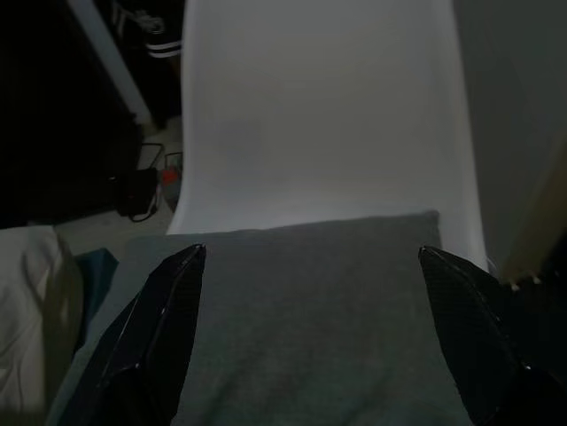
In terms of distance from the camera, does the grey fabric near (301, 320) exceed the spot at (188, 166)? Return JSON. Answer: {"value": false}
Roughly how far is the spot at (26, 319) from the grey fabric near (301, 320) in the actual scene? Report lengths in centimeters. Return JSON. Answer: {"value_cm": 53.6}
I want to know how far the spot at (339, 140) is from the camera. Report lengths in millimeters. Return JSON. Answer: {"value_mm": 490}
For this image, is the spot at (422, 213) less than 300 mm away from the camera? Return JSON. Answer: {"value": false}
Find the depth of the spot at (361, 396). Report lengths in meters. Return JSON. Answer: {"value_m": 0.293}
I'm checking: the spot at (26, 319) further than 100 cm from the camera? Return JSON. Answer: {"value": false}
